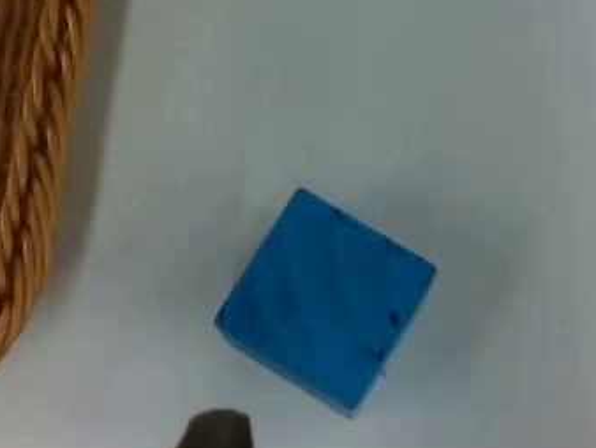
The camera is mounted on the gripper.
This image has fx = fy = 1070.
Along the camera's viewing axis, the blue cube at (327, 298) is 319mm out.
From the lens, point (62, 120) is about 320mm away.
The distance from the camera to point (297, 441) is 356mm.
